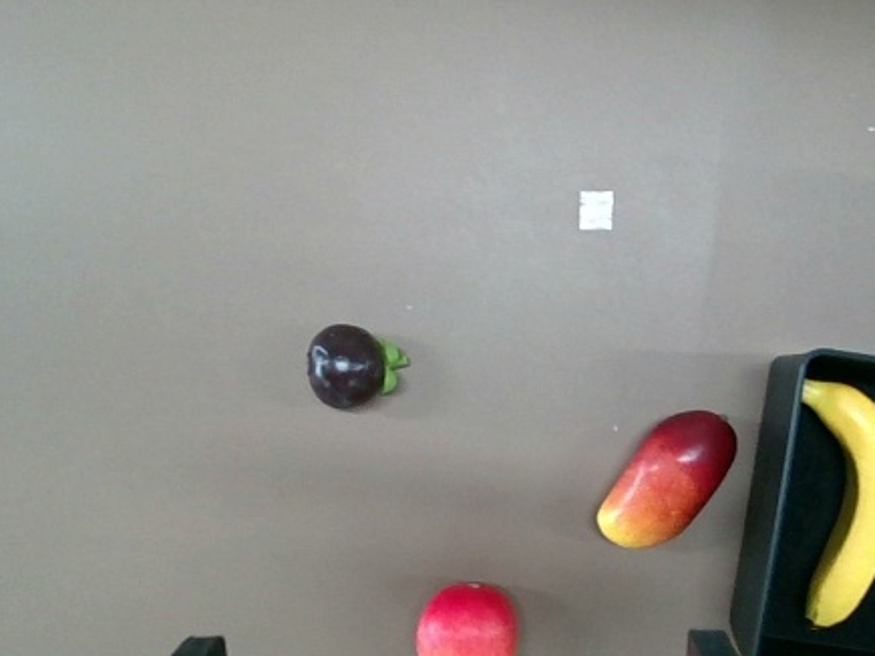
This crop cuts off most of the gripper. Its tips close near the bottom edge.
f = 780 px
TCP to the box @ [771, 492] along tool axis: 14.5 in
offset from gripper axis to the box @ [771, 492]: right 7.4 in, down 2.5 in
